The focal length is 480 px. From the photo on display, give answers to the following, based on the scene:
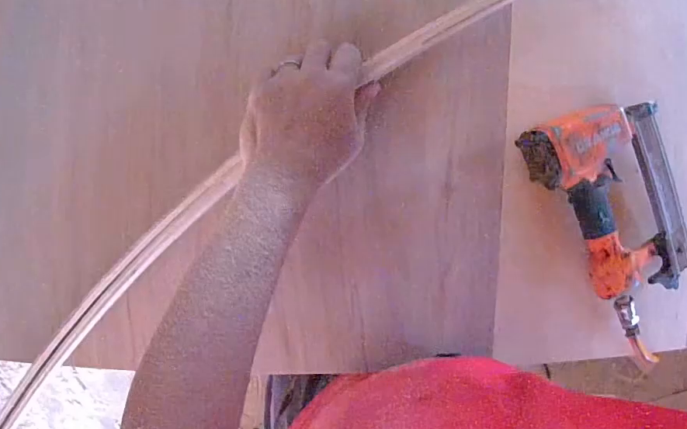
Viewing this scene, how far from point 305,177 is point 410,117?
0.139 meters

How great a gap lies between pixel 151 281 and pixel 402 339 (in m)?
0.265

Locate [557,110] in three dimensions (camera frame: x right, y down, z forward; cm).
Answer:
(21.8, -11.4, 45.8)

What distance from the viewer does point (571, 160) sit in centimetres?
39.8

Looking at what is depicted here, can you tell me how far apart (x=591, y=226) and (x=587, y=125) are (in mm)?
107

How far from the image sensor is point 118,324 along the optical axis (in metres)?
0.452

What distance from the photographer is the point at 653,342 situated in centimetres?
48.5

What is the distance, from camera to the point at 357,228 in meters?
0.462

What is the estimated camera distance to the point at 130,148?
0.445 meters

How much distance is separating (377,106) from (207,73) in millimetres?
170

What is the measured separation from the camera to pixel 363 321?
0.468 metres

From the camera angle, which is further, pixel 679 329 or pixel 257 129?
pixel 679 329

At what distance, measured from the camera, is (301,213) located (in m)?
0.377

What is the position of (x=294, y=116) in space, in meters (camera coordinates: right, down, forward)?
(-0.042, -0.079, 0.382)

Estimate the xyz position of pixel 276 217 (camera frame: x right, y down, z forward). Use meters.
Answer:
(-0.050, 0.001, 0.351)

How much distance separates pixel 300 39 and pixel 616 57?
0.344 meters

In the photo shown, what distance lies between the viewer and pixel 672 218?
437mm

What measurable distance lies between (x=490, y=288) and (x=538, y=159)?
14.2 centimetres

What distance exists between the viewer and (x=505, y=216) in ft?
1.516
